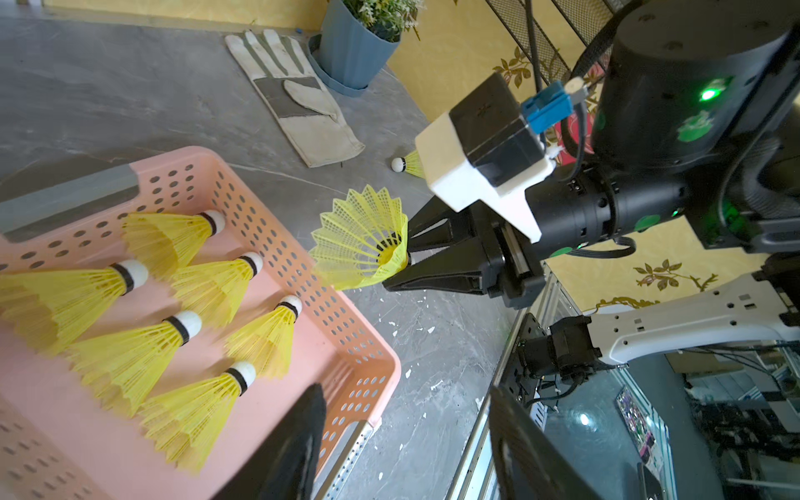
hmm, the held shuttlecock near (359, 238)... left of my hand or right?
left

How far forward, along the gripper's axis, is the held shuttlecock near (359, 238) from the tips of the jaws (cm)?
10.9 centimeters

